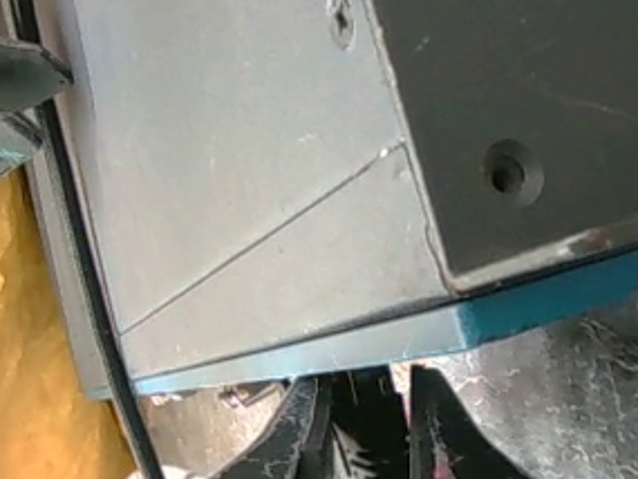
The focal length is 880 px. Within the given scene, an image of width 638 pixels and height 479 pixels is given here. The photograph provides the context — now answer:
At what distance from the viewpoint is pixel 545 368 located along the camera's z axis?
0.480 ft

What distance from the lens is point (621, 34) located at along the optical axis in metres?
0.091

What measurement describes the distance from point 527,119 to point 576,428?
0.075m

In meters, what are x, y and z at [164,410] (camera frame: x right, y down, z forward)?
(-0.089, 0.100, 0.516)

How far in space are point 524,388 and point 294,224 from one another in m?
0.063

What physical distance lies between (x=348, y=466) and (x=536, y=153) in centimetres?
8.4

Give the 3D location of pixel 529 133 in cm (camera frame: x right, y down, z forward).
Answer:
(2.1, -1.0, 8.4)

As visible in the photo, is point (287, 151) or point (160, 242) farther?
point (160, 242)

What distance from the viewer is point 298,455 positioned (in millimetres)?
105

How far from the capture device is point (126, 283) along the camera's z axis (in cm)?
25.1

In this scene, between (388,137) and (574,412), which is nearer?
(388,137)

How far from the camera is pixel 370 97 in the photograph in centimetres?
8.6

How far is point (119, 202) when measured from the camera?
23.2 centimetres

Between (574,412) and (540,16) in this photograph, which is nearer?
(540,16)

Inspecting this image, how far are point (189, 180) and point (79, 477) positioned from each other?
0.492 m

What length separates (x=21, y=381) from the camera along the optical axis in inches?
20.48

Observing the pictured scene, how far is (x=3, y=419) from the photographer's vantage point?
0.514 m

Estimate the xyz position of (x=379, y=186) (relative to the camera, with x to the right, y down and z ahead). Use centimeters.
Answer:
(0.6, -0.5, 8.9)

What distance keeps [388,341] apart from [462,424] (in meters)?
0.023

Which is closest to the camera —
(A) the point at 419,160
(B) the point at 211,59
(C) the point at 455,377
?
(A) the point at 419,160

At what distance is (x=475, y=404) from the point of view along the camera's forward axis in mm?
172

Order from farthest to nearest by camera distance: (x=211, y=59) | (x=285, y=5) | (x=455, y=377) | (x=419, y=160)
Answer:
(x=455, y=377) → (x=211, y=59) → (x=285, y=5) → (x=419, y=160)

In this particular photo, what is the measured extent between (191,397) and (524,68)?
1.223 ft
